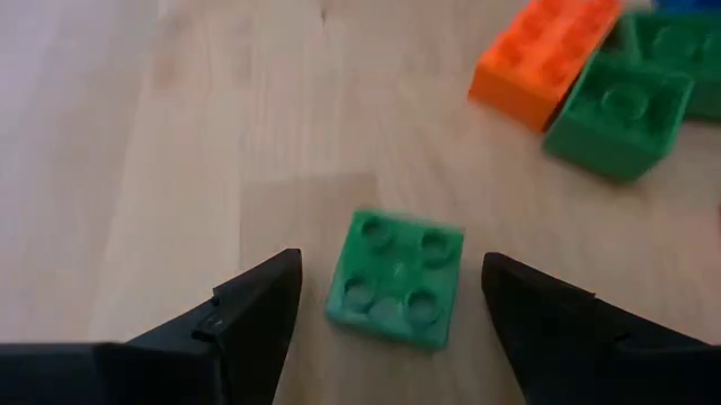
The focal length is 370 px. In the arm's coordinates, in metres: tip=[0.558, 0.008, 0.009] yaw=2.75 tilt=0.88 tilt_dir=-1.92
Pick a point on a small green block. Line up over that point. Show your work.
Small green block: at (395, 279)
Going straight down, the gripper lands at: (397, 269)
Error right in the image ≈ -0.001 m
Error up in the image ≈ -0.006 m
Image right, in the arm's axes = (cos(yaw), sin(yaw)) = (cos(2.75), sin(2.75)) = (-0.924, 0.382)
Image up, in the arm's axes = (-sin(yaw), cos(yaw)) = (-0.382, -0.924)
Move = error right · image right + error up · image up = -0.001 · (-0.924, 0.382) + (-0.006) · (-0.382, -0.924) = (0.003, 0.005) m
Goal = tip + move = (0.558, 0.008) + (0.003, 0.005) = (0.561, 0.013) m
Length of the move = √(0.003² + 0.005²) = 0.006 m
Lined up before moving (within 0.02 m)? 0.006 < 0.02, so yes
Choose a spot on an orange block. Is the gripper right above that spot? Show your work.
Orange block: at (544, 56)
Going straight down, the gripper lands at: (397, 269)
Error right in the image ≈ 0.053 m
Error up in the image ≈ 0.070 m
Image right, in the arm's axes = (cos(yaw), sin(yaw)) = (cos(2.75), sin(2.75)) = (-0.924, 0.382)
Image up, in the arm's axes = (-sin(yaw), cos(yaw)) = (-0.382, -0.924)
Move = error right · image right + error up · image up = 0.053 · (-0.924, 0.382) + 0.070 · (-0.382, -0.924) = (-0.076, -0.044) m
Goal = tip + move = (0.558, 0.008) + (-0.076, -0.044) = (0.482, -0.036) m
Length of the move = √((-0.076)² + (-0.044)²) = 0.088 m
Lined up (within 0.02 m)? 0.088 ≥ 0.02, so no
